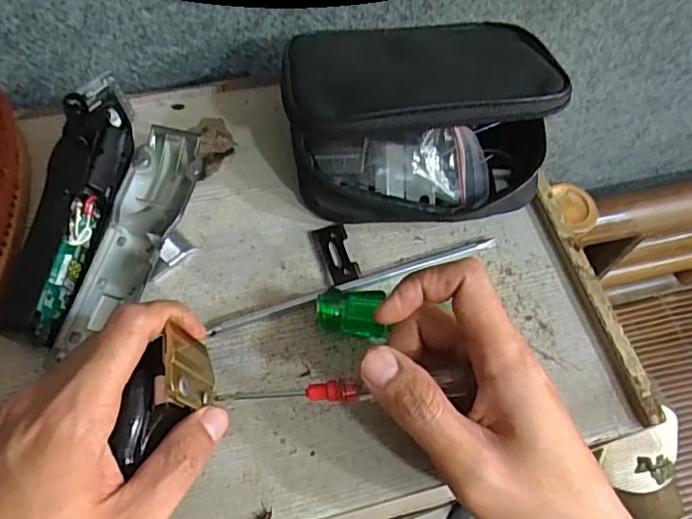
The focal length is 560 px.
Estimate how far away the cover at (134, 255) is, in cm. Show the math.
Endpoints: (163, 125), (61, 357)
Actual span ≈ 15.2 cm
Span in the image = √((163 - 61)² + (357 - 125)²) = 253 px
Distance = focal length × actual span / span in the image = 560 × 15.2 / 253 = 33.6 cm
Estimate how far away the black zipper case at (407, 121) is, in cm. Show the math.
Endpoints: (282, 96), (571, 96)
Actual span ≈ 17.7 cm
Span in the image = 571 - 282 = 289 px
Distance = focal length × actual span / span in the image = 560 × 17.7 / 289 = 34.3 cm
